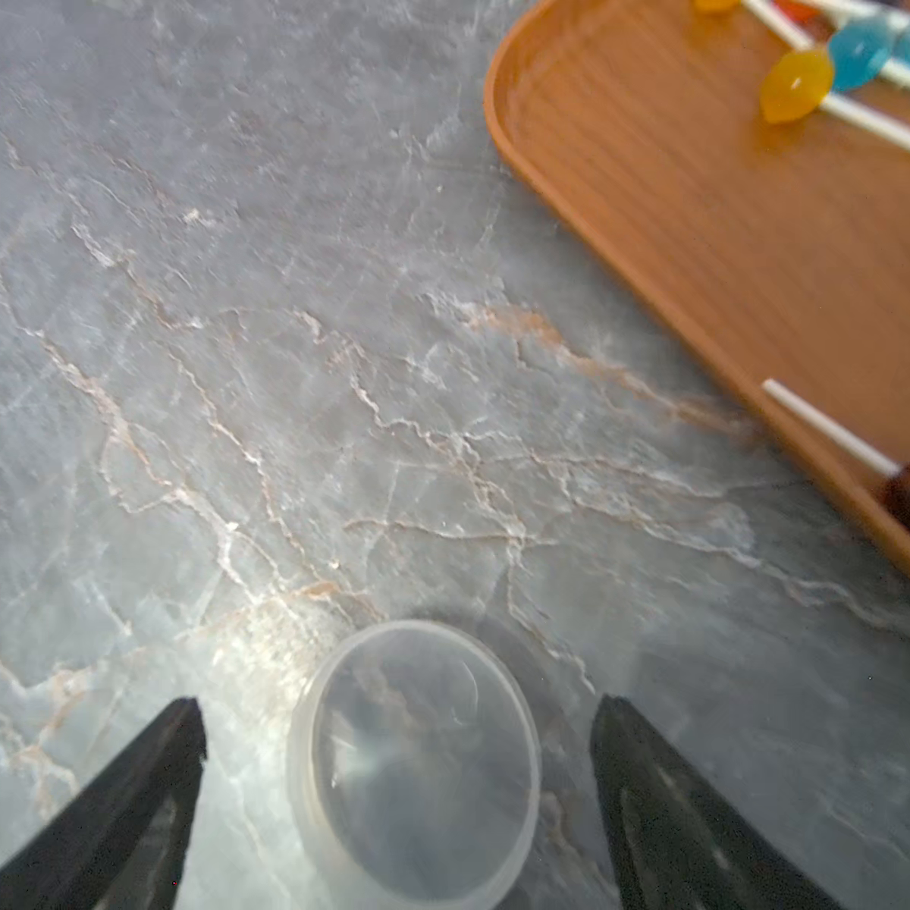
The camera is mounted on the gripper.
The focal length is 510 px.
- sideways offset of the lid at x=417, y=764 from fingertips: Right 0.5 cm
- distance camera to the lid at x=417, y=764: 11.7 cm
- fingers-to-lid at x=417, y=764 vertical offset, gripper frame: Down 2.6 cm
